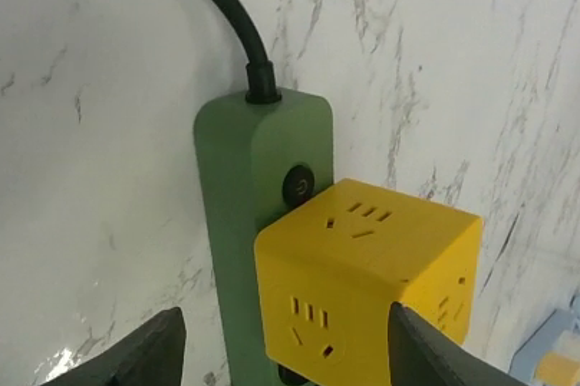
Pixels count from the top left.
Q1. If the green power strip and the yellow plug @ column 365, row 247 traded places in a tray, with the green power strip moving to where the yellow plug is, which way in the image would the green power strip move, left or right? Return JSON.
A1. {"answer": "right"}

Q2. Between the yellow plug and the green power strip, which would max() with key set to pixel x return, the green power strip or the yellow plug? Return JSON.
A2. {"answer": "the yellow plug"}

